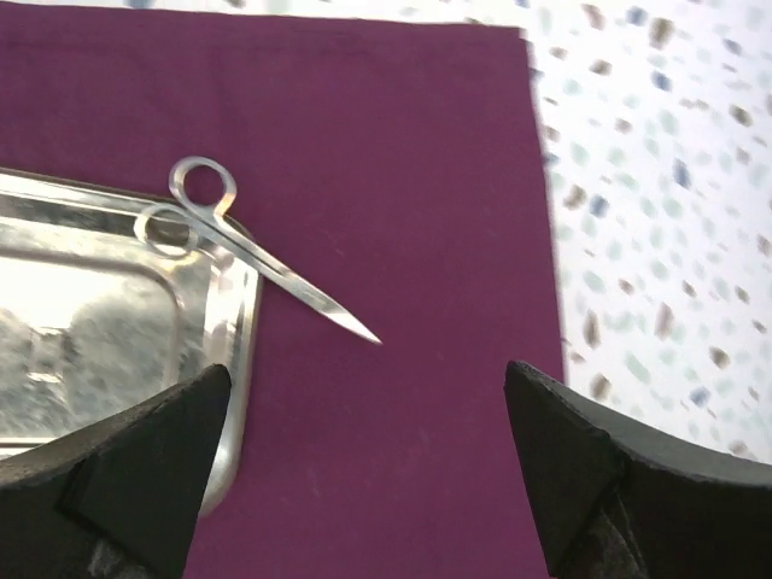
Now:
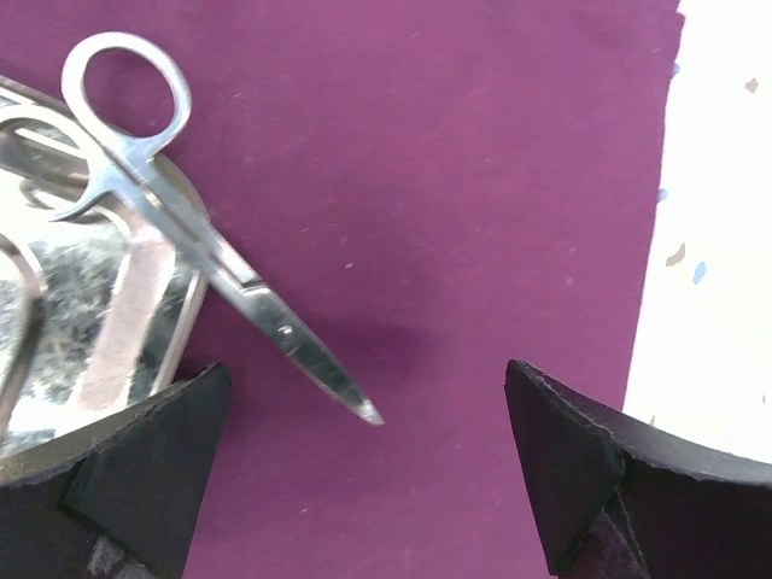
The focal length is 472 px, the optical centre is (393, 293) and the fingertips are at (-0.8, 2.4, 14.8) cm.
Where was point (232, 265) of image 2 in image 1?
[272, 264]
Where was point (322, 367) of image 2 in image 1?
[342, 315]
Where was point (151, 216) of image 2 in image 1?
[226, 247]
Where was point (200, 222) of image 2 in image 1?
[251, 244]
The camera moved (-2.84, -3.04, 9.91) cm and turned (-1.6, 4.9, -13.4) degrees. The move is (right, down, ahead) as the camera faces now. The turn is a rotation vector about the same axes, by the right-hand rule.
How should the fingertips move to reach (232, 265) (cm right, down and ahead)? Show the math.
Match in image 1: (272, 264)
Lens distortion: small
Without the rotation = (272, 264) rotated by (1.6, -4.9, 13.4) degrees = (240, 217)
Disparity in y = 217 - 265 = -48 px
Pixels from centre = 217 - 293 = -76 px
Depth = (focal length * move down - pixels from centre * move ahead) / disparity = (472 * (-3.04) - (-76) * 9.91) / (-48) = (-1434.88 - (-753.16)) / (-48) = -681.72 / (-48) = 14.2 cm
Right of the camera = (x - centre x) * depth / focal length = (232 - 393) * 14.2 / 472 = -4.8 cm
Down from the camera = (y - centre y) * depth / focal length = (265 - 293) * 14.2 / 472 = -0.8 cm
Offset = (right, down, depth) - fingertips = (-4.8, -0.8, 14.2) - (-0.8, 2.4, 14.8) = (-4.0, -3.2, -0.6) cm
Between the fingers? no
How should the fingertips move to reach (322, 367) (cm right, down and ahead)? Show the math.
Match in image 1: (342, 315)
Lens distortion: small
Without the rotation = (342, 315) rotated by (1.6, -4.9, 13.4) degrees = (299, 285)
Disparity in y = 285 - 367 = -82 px
Pixels from centre = 285 - 293 = -8 px
Depth = (focal length * move down - pixels from centre * move ahead) / disparity = (472 * (-3.04) - (-8) * 9.91) / (-82) = (-1434.88 - (-79.28)) / (-82) = -1355.6 / (-82) = 16.5 cm
Right of the camera = (x - centre x) * depth / focal length = (322 - 393) * 16.5 / 472 = -2.5 cm
Down from the camera = (y - centre y) * depth / focal length = (367 - 293) * 16.5 / 472 = 2.6 cm
Offset = (right, down, depth) - fingertips = (-2.5, 2.6, 16.5) - (-0.8, 2.4, 14.8) = (-1.7, 0.2, 1.7) cm
Between the fingers? maybe
